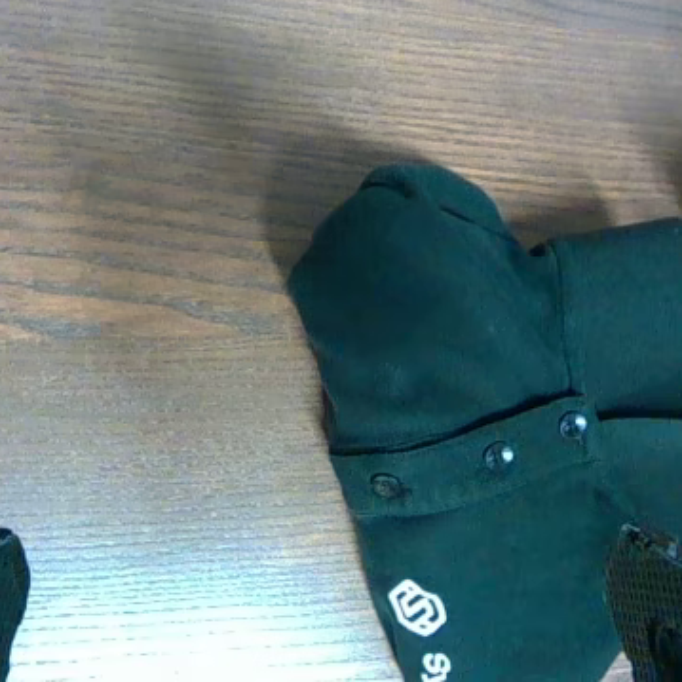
The side-to-side move that centers the gripper on the dark cloth at (489, 342) is 7 cm right.
The gripper's remaining advance to be level with the dark cloth at (489, 342) is 15 cm.
